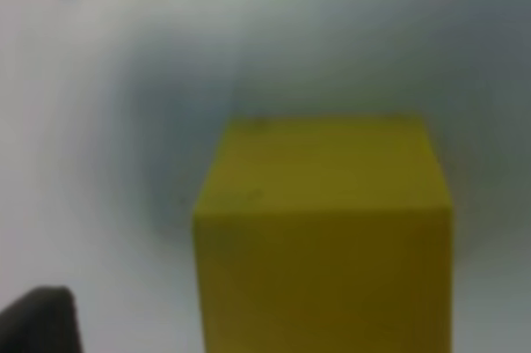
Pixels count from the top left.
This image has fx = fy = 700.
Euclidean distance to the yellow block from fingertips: 30 mm.
